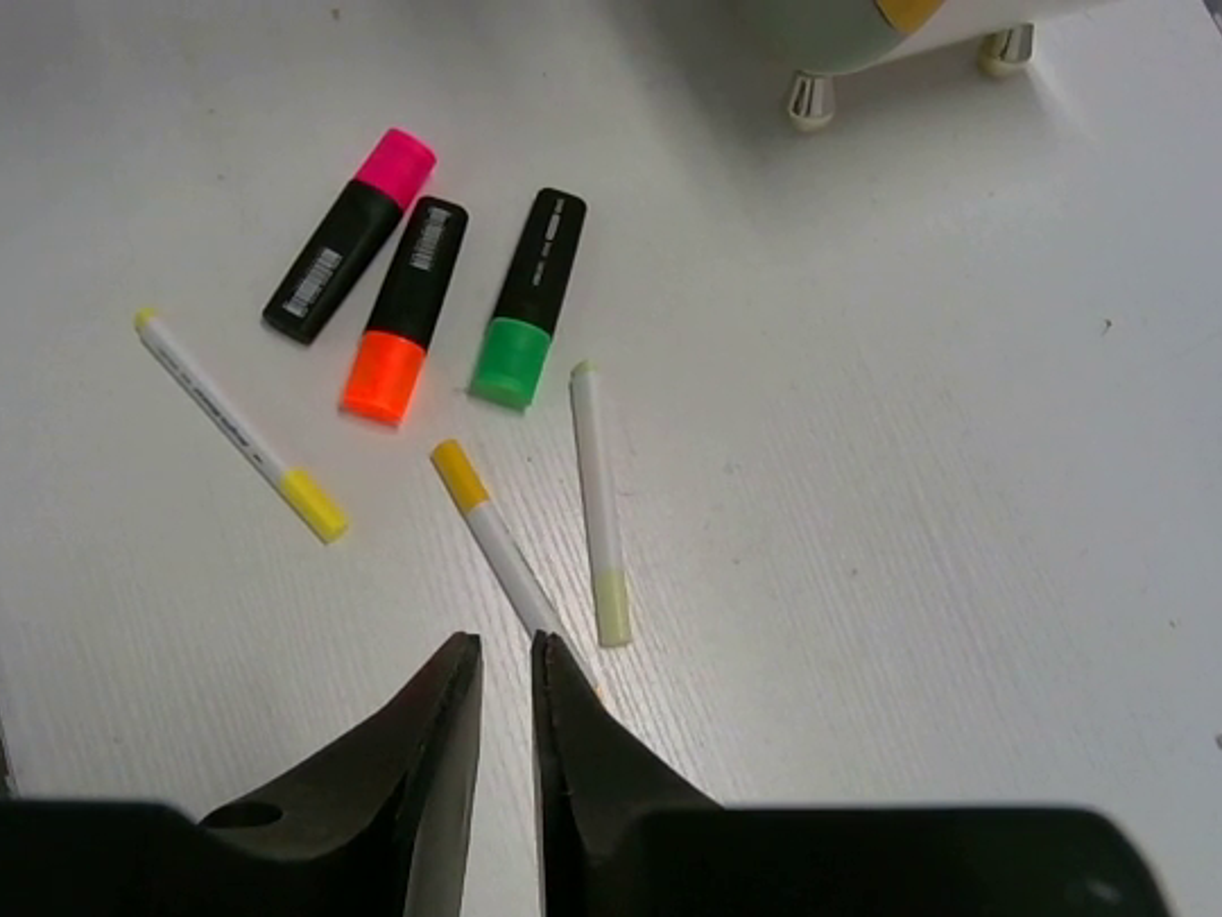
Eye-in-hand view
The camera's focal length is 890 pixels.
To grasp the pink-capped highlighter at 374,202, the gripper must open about 25 mm.
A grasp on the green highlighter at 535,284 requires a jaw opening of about 25 mm.
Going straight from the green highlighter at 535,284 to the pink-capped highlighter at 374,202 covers 77 mm.
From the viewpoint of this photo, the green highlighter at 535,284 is 381 mm away.
